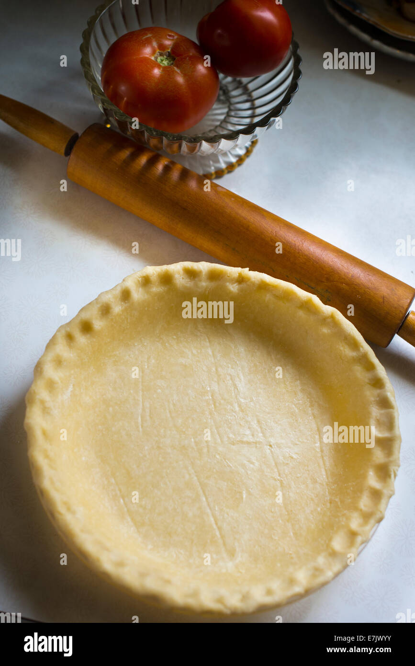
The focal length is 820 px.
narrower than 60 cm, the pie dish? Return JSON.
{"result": true}
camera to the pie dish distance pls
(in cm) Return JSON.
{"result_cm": 55.7}
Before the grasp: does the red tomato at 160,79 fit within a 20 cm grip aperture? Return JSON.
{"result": true}
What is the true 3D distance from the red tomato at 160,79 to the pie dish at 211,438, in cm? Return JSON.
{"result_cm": 26.2}
